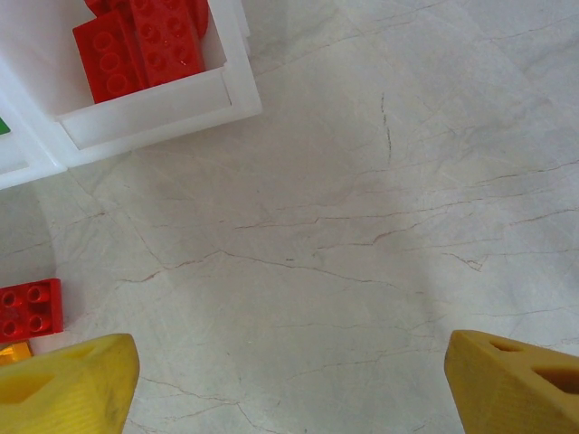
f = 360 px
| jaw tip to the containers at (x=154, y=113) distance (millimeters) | 152 |
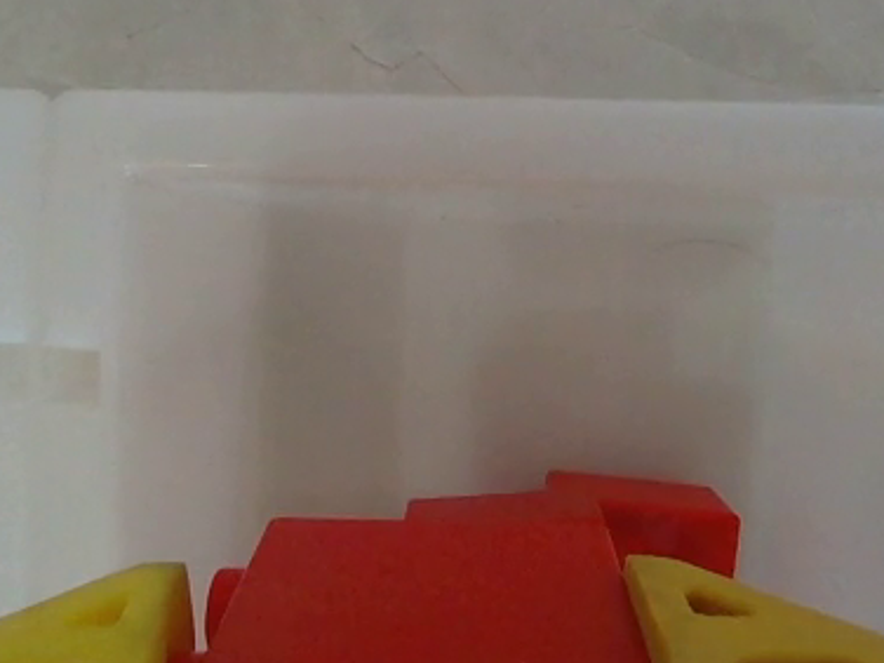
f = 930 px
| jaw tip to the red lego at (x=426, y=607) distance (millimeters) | 12 |
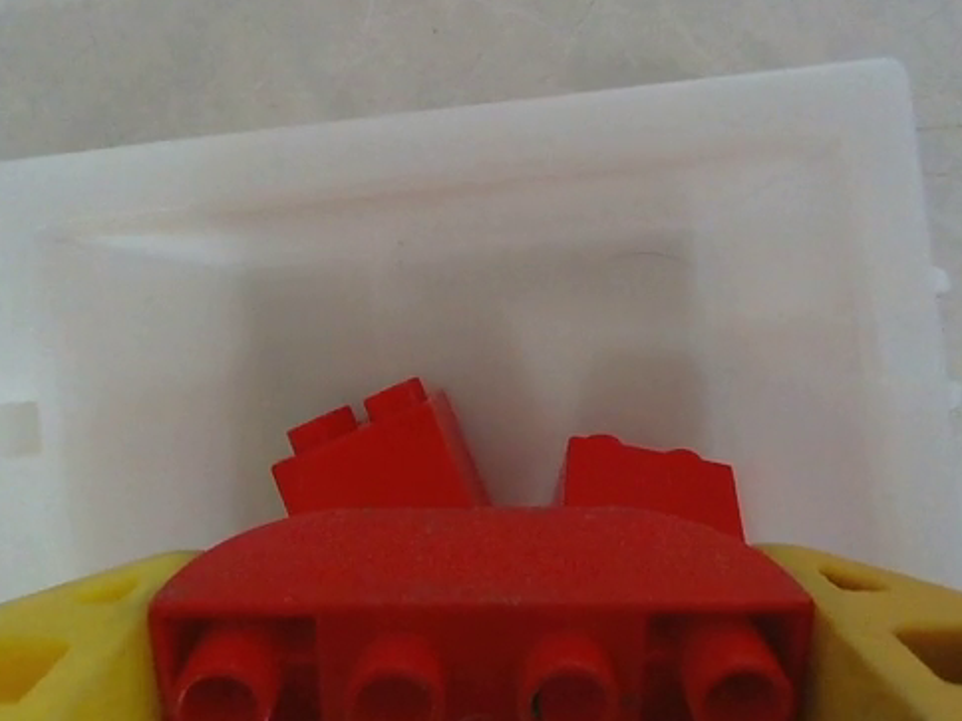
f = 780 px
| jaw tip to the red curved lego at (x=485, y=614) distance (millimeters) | 29 |
